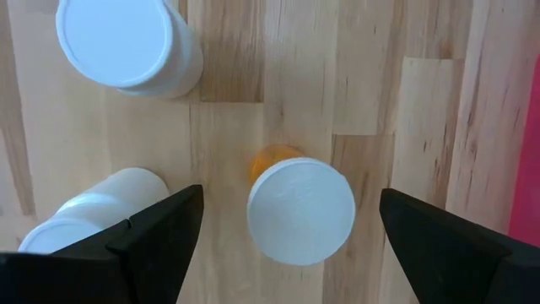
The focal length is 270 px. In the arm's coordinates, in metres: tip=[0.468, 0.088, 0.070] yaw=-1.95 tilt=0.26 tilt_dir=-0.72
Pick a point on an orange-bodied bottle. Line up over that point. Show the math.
Orange-bodied bottle: pixel (299, 209)
Spot straight below the gripper: (297, 202)
Error right in the image ≈ 0.001 m
Error up in the image ≈ -0.003 m
Image right, in the arm's axes = (cos(yaw), sin(yaw)) = (cos(-1.95), sin(-1.95)) = (-0.370, -0.929)
Image up, in the arm's axes = (-sin(yaw), cos(yaw)) = (0.929, -0.370)
Move = error right × image right + error up × image up = 0.001 × (-0.370, -0.929) + (-0.003) × (0.929, -0.370) = (-0.003, 0.000) m
Target = tip + move = (0.468, 0.088) + (-0.003, 0.000) = (0.465, 0.088) m
Length of the move = √((-0.003)² + 0.000²) = 0.003 m
Lined up already (within 0.02 m)? 0.003 < 0.02, so yes
